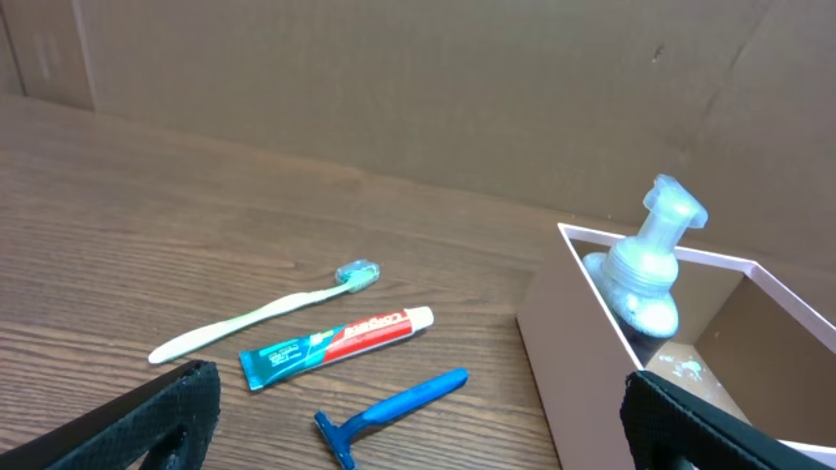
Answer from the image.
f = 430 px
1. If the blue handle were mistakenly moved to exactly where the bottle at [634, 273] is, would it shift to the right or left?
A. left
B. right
B. right
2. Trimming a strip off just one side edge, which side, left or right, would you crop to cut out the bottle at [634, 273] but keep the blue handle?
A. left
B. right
B. right
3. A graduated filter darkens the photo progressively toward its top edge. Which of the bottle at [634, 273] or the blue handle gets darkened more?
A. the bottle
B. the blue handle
A. the bottle
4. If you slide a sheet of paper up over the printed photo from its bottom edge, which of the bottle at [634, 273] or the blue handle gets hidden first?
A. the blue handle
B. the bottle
A. the blue handle
